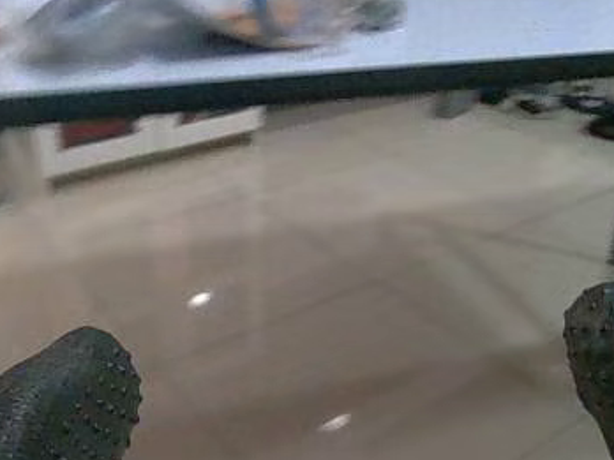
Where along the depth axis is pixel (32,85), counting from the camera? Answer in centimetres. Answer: 53.3
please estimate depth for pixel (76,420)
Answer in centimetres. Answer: 8.0
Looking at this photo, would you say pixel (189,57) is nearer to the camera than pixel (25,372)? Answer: nope
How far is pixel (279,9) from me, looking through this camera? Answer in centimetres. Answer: 62.0
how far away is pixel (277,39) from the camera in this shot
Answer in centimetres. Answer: 61.8
